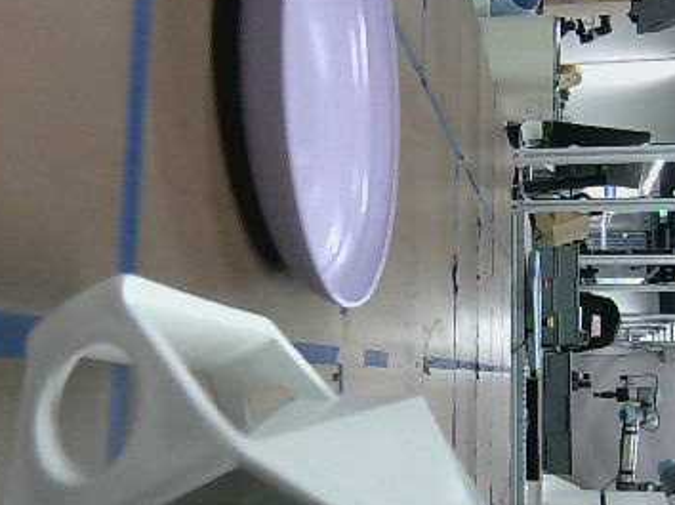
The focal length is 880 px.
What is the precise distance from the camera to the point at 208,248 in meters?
0.310

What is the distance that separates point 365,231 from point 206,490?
312 millimetres

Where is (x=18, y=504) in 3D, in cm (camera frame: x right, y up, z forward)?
(-4.8, -3.8, 13.9)

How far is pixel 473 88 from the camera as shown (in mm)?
1142

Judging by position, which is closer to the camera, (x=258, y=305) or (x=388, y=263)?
(x=258, y=305)

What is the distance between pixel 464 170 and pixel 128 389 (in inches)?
32.64

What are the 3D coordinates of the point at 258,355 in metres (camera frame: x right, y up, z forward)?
(-0.018, -0.024, 0.205)

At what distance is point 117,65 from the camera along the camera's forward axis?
0.824 feet

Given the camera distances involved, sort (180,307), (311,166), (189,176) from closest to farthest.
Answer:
(180,307) → (189,176) → (311,166)

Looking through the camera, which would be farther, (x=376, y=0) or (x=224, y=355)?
(x=376, y=0)

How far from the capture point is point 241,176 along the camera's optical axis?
0.338 metres

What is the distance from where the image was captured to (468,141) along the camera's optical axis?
108.9cm

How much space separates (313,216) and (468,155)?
2.327ft

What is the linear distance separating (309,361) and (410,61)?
34.9 cm

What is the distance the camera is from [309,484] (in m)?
0.129

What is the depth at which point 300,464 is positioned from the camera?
0.437 ft

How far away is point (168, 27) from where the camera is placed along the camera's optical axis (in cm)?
28.1

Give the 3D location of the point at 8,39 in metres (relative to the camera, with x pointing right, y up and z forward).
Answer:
(-0.072, 0.047, 0.206)

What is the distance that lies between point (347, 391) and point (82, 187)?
0.283 m

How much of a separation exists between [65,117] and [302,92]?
0.600ft

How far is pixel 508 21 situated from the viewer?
1533 mm

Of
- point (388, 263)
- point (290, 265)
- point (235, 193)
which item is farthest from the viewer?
point (388, 263)

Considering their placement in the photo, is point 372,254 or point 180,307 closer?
point 180,307
